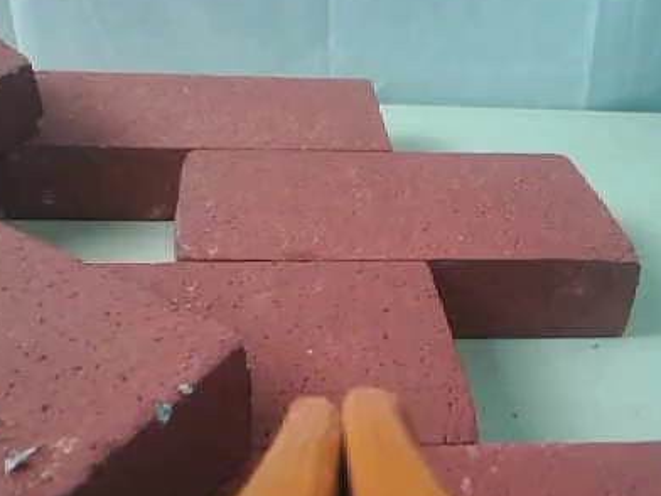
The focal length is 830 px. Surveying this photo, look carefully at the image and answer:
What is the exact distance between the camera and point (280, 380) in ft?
1.086

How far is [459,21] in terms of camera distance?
2.241ft

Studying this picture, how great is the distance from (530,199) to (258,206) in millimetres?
151

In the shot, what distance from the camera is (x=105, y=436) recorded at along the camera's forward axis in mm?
231

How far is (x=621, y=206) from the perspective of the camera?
564 mm

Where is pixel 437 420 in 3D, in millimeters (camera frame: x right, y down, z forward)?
(41, 66, 317)

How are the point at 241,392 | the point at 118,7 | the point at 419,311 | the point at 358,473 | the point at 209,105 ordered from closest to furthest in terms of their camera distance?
the point at 358,473, the point at 241,392, the point at 419,311, the point at 209,105, the point at 118,7

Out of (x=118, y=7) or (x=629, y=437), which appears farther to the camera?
(x=118, y=7)

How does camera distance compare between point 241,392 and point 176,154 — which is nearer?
point 241,392

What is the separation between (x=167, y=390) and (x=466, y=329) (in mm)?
222

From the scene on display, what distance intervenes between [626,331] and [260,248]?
205 millimetres

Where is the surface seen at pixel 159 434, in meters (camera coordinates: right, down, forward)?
(-0.049, 0.054, 0.242)

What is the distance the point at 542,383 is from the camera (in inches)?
16.20

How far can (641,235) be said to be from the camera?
21.02 inches

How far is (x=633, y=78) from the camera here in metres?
0.712

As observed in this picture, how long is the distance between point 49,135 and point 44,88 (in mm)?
69

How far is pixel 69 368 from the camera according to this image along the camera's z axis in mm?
252

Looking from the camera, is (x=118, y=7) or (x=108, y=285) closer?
(x=108, y=285)

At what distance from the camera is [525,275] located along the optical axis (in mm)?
418

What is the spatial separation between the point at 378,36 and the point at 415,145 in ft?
0.392

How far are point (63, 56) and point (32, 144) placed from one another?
0.240 meters

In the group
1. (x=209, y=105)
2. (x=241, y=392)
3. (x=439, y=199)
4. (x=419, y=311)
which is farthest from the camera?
(x=209, y=105)

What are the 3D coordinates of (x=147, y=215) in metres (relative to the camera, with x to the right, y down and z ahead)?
(-0.112, -0.020, 0.511)
